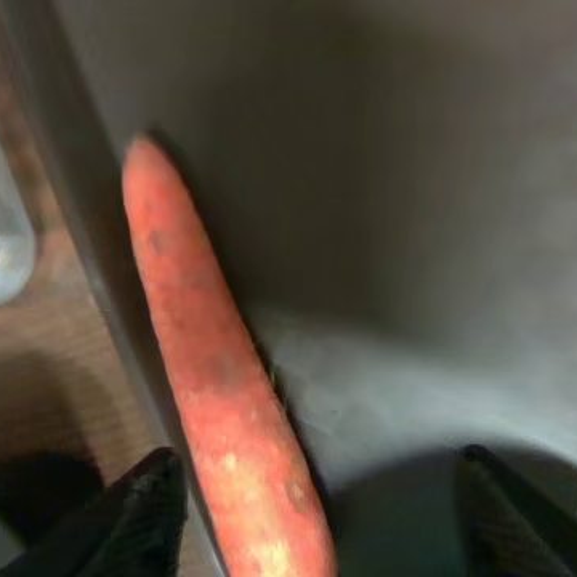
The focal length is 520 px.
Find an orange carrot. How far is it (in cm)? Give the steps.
Position in the image: (246, 451)
Endpoints: (168, 379), (253, 350)
Size in pixels = √((253 − 168)² + (379 − 350)²) = 90 px
True size ≈ 2.3 cm
Depth = focal length × true size ÷ size in pixels = 520 × 2.3 ÷ 90 = 13.3 cm
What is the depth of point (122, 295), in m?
0.154
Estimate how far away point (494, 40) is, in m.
0.138
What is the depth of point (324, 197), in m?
0.147
